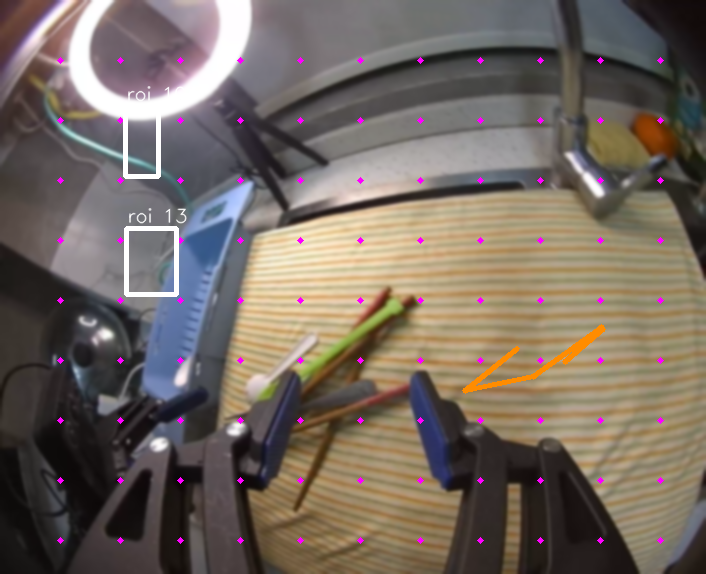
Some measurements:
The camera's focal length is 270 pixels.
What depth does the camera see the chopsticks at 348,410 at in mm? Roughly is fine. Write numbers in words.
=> two hundred four millimetres
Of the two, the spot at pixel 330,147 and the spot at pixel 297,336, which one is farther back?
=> the spot at pixel 330,147
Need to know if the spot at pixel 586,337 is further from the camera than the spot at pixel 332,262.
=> no
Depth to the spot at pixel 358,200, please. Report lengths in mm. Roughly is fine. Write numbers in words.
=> three hundred thirty-seven millimetres
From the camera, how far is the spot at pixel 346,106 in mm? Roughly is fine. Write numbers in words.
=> three hundred eleven millimetres
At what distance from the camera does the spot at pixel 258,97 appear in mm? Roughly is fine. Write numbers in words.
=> three hundred forty millimetres
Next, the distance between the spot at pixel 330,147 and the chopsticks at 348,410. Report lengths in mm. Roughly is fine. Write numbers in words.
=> three hundred seventy-six millimetres
